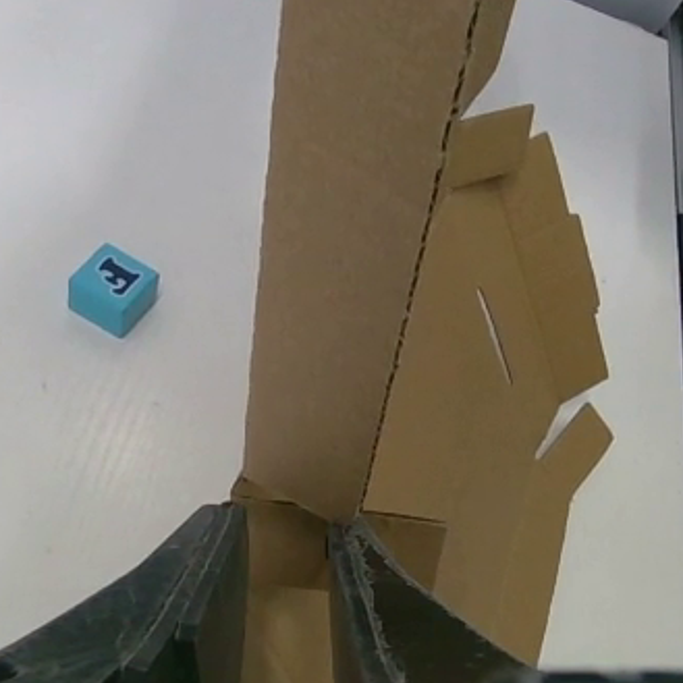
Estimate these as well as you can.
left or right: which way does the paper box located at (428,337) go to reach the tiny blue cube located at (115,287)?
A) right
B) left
B

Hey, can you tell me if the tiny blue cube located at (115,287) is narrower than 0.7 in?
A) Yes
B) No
B

